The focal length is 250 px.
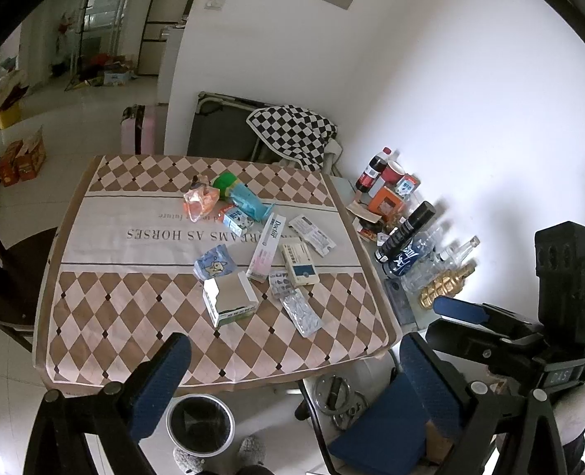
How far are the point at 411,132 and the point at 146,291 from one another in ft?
3.608

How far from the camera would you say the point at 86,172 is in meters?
0.600

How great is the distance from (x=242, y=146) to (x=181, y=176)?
769mm

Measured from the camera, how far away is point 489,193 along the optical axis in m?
0.632

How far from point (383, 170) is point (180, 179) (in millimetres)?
794

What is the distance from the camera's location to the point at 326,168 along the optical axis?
1.386 m

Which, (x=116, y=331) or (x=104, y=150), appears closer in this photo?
(x=116, y=331)

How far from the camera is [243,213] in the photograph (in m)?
0.730

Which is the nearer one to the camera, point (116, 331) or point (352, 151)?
point (116, 331)

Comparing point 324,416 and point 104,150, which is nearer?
point 324,416

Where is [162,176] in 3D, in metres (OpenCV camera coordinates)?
(-0.408, -0.201, 0.706)

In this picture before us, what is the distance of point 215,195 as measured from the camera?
698 millimetres

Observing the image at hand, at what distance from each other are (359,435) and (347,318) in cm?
39.9

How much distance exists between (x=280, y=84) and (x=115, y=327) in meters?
1.400

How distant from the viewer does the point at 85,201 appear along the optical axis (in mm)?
539

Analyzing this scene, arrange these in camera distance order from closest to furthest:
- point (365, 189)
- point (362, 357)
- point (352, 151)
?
point (362, 357) → point (365, 189) → point (352, 151)

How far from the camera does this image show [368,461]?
17.79 inches

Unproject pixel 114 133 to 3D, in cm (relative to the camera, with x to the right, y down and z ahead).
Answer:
(-160.6, -99.1, 173.4)

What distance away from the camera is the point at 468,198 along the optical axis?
70.9 cm

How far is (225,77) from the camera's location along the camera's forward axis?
3.851ft

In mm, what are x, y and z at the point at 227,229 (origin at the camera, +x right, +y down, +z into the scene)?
(-177, -24, 674)

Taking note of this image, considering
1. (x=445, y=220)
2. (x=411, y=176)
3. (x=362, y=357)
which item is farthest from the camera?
(x=411, y=176)

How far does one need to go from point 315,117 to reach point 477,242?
3.680ft
